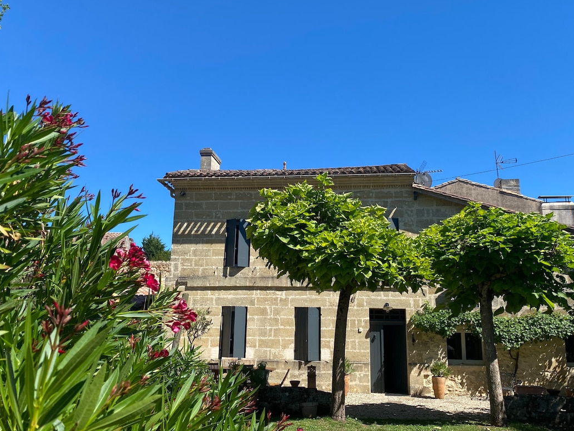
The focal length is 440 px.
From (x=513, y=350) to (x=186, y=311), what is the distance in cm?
1413

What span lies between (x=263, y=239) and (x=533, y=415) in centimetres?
680

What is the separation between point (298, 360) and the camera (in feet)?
47.8

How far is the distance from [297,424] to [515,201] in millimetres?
14260

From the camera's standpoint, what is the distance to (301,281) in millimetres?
10092

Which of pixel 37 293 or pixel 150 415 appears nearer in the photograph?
pixel 150 415

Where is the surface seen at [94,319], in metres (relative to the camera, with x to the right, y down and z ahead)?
(-0.78, 0.43, 1.84)

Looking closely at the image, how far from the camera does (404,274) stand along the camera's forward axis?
30.7 feet

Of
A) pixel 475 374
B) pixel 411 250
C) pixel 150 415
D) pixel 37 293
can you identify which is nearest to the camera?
pixel 150 415

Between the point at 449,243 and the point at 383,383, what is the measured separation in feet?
24.2

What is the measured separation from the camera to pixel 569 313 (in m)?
11.1

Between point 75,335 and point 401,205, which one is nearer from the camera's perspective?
point 75,335

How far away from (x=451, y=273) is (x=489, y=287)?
1.01 m

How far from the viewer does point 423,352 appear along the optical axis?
1424 centimetres

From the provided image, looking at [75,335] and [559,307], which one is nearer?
[75,335]

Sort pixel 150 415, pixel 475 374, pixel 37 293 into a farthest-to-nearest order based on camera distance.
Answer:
pixel 475 374 → pixel 37 293 → pixel 150 415

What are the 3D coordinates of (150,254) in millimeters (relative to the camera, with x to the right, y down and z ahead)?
(-11700, 3313, 38622)

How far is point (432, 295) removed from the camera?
14588 mm

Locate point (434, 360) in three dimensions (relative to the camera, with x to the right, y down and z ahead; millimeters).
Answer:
(4700, 4636, 14105)

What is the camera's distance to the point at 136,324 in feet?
6.80

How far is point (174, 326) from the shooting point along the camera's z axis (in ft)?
7.95

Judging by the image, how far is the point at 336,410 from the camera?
9147 mm

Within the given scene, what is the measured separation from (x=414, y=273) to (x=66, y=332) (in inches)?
331
